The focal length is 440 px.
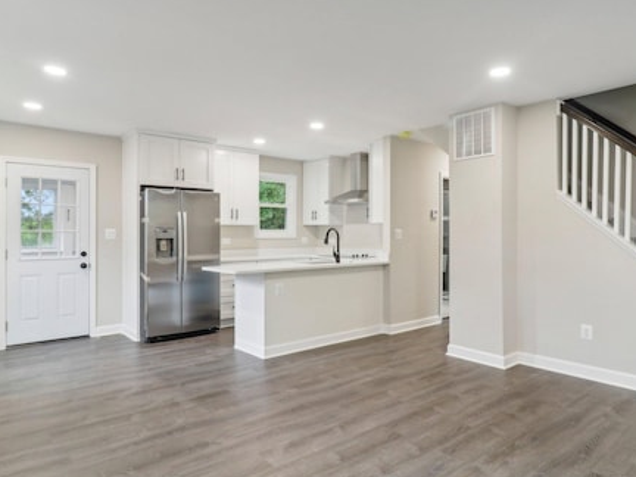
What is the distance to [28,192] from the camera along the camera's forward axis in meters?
5.20

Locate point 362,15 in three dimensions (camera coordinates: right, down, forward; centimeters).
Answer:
(25, -123, 242)

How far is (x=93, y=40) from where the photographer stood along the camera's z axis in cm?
286

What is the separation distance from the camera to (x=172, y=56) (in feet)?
10.2

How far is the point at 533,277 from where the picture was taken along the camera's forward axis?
4000 mm

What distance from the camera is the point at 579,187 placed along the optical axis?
4041 millimetres

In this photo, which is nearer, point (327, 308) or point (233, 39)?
point (233, 39)

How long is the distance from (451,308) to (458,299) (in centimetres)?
15

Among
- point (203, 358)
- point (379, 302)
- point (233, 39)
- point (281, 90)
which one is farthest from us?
point (379, 302)

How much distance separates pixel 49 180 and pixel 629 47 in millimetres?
5701

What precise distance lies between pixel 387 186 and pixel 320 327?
6.28ft

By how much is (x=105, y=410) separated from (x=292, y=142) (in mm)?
3741

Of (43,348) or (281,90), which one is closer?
(281,90)

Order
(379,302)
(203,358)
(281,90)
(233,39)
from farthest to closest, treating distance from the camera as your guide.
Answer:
(379,302)
(203,358)
(281,90)
(233,39)

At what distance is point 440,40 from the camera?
2.69 meters

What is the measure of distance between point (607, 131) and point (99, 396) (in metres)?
4.58

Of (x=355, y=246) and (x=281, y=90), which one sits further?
(x=355, y=246)

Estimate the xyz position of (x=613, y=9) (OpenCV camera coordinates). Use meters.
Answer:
(1.57, -1.22, 2.24)

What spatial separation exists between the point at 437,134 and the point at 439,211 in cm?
126

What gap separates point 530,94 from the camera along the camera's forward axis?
3687 millimetres

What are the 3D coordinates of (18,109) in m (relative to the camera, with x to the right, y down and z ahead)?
(-2.89, -1.25, 4.53)

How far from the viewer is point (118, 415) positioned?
10.3 feet

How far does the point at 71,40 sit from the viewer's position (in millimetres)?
2871
